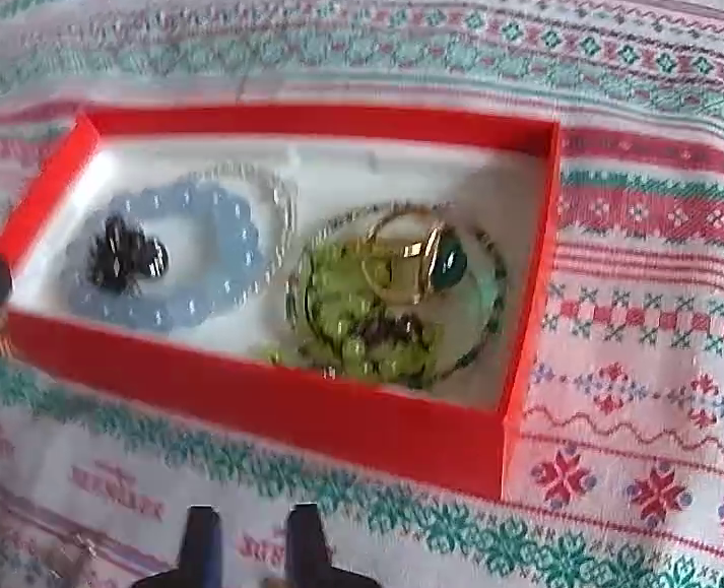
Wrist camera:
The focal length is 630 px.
please estimate depth for pixel (425, 265)
[a] 3.0 inches
[b] 4.4 inches
[c] 6.4 inches
[d] 9.3 inches
c
What's the depth to pixel (620, 456)?
[a] 6.6 inches
[b] 3.1 inches
[c] 2.1 inches
[d] 4.5 inches
a
Which is farther away in this picture, pixel (238, 585) or pixel (259, 76)?
[a] pixel (238, 585)
[b] pixel (259, 76)
b
Tell me how far into the scene pixel (630, 307) sits, measured from the camera.
[a] 13.8 inches
[b] 7.7 inches
[c] 24.7 inches
[d] 44.4 inches
b
